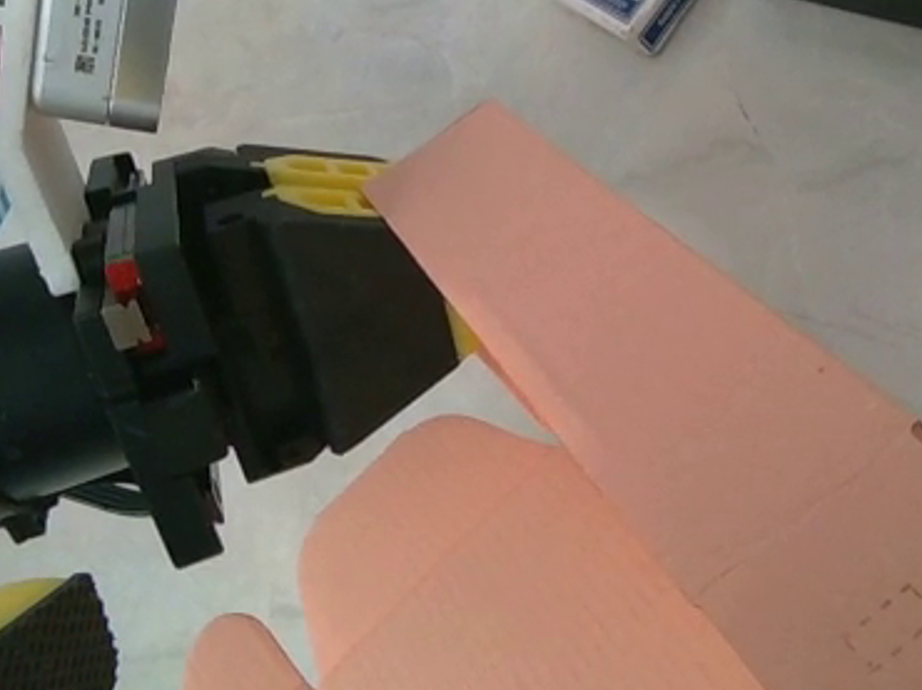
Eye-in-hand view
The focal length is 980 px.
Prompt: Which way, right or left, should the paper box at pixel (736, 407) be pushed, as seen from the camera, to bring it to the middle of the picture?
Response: left

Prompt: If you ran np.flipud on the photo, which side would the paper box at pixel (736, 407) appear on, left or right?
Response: right

